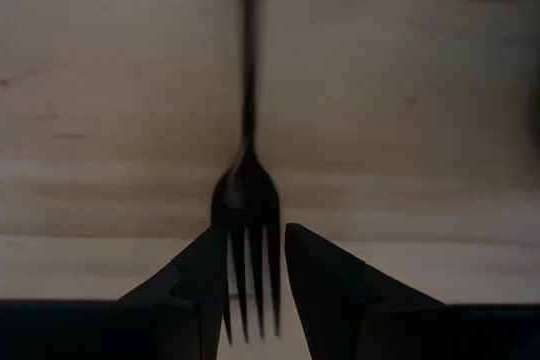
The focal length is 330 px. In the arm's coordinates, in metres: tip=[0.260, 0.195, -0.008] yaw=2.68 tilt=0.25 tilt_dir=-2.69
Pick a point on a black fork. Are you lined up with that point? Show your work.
Black fork: pixel (249, 200)
Going straight down, the gripper lands at: (255, 232)
Offset right in the picture: about -0.003 m
Offset up in the picture: about 0.012 m
Picture right, in the arm's axes = (cos(yaw), sin(yaw)) = (cos(2.68), sin(2.68)) = (-0.895, 0.445)
Picture up, in the arm's axes = (-sin(yaw), cos(yaw)) = (-0.445, -0.895)
Move = offset right * picture right + offset up * picture up = -0.003 * (-0.895, 0.445) + 0.012 * (-0.445, -0.895) = (-0.003, -0.012) m
Goal = tip + move = (0.260, 0.195) + (-0.003, -0.012) = (0.257, 0.183) m
Distance to move = sqrt((-0.003)^2 + (-0.012)^2) = 0.012 m
Lined up (within 0.02 m)? 0.012 < 0.02, so yes
